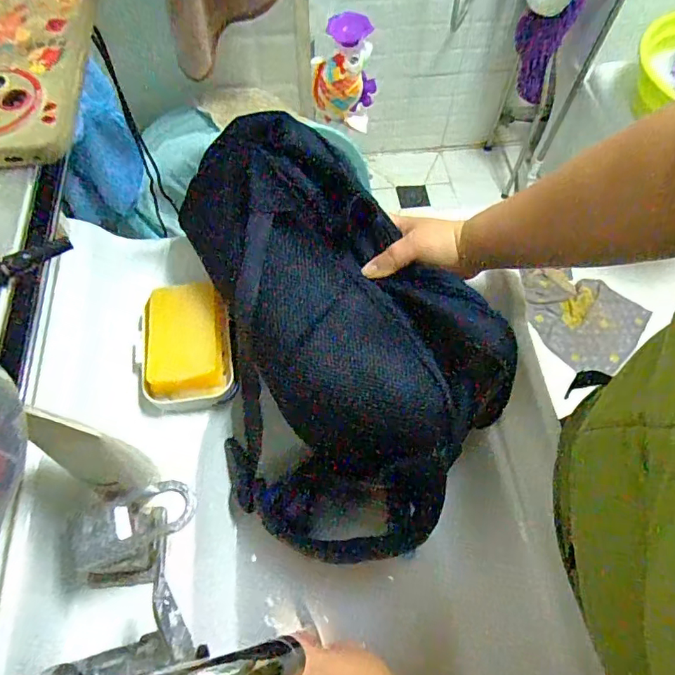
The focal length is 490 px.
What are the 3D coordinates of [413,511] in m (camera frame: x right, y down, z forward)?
(0.070, 0.161, 0.457)

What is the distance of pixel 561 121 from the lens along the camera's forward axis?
1450 mm

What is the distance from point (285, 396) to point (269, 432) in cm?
4.2

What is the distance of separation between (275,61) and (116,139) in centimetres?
39.4

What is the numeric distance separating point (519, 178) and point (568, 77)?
0.367 metres

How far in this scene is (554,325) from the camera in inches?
55.26

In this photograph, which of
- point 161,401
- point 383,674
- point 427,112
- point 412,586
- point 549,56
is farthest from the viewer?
point 427,112

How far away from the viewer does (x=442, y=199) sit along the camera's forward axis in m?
1.760

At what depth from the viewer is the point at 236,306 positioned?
0.506 meters

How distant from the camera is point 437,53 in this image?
4.800 ft

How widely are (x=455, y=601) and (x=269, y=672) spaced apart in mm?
334

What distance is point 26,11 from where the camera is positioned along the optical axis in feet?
0.959

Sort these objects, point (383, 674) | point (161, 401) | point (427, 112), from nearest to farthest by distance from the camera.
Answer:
point (383, 674)
point (161, 401)
point (427, 112)

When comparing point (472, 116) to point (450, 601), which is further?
point (472, 116)

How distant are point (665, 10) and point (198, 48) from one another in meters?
1.218

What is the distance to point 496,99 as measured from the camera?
1629 millimetres

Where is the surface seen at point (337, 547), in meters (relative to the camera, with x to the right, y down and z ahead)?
(0.000, 0.197, 0.464)

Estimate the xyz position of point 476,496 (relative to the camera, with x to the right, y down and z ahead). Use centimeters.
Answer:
(14.2, 16.2, 50.2)

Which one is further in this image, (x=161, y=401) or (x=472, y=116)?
(x=472, y=116)

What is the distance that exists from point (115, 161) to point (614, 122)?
1484 mm

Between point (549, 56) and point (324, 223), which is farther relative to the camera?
point (549, 56)

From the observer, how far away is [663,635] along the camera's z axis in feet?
0.675

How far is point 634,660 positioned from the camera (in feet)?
0.734
